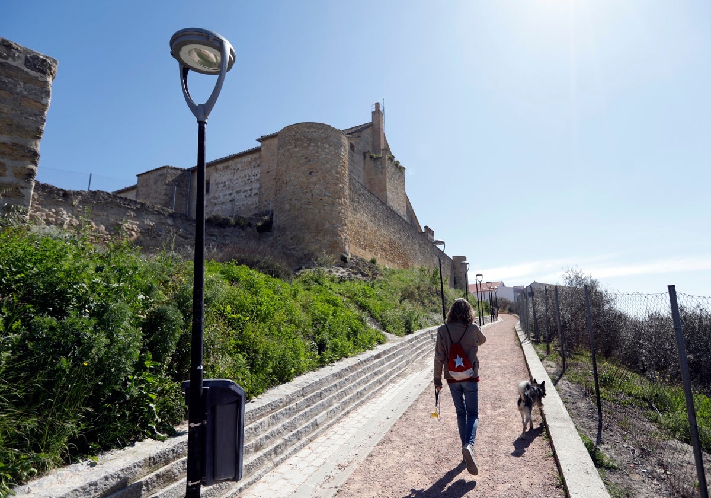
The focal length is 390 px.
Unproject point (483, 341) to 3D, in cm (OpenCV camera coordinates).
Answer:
(138, 99, 423)

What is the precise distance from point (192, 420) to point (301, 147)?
16076 millimetres

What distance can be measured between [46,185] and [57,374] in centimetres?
1018

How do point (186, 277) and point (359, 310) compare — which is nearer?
point (186, 277)

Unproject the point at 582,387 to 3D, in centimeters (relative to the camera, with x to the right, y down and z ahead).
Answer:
(393, 239, 681)

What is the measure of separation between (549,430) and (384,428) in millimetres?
1994

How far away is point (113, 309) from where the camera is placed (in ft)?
11.2

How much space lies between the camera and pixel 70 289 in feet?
11.4

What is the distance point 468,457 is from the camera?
12.0 ft

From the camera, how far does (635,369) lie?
11.5 meters

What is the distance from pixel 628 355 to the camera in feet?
40.0

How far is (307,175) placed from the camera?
1744 centimetres

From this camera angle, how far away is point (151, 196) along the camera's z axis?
23.0 metres

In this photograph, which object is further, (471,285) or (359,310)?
(471,285)

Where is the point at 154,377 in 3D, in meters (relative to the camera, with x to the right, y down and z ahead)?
(-1.83, 1.17, 3.58)

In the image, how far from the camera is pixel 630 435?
4.78m

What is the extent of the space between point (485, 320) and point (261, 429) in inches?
1078

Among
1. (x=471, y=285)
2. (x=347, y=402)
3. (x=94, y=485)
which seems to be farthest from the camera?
(x=471, y=285)

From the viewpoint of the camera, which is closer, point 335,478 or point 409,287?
point 335,478

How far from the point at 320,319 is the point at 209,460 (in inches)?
206

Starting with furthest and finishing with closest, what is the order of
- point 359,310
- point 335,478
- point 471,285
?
point 471,285, point 359,310, point 335,478

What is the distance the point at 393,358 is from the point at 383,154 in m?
23.7

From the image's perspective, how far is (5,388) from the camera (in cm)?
261
